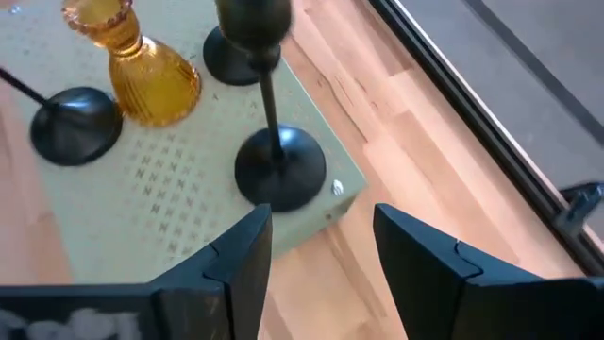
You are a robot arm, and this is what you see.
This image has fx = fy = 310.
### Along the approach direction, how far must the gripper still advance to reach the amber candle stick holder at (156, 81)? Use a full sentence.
The along-axis distance from the fingertips to the amber candle stick holder at (156, 81) works out to 140 millimeters.

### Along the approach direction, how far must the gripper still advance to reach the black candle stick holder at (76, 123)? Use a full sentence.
The along-axis distance from the fingertips to the black candle stick holder at (76, 123) works out to 129 millimeters.

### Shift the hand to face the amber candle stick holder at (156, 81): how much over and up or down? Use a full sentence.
Pointing the fingers straight at the amber candle stick holder at (156, 81) calls for a shift of 119 millimeters to the left and 37 millimeters up.

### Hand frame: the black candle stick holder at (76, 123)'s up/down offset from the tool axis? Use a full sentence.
Relative to where the jaws point in the wrist view, the black candle stick holder at (76, 123) is 8 millimeters up.

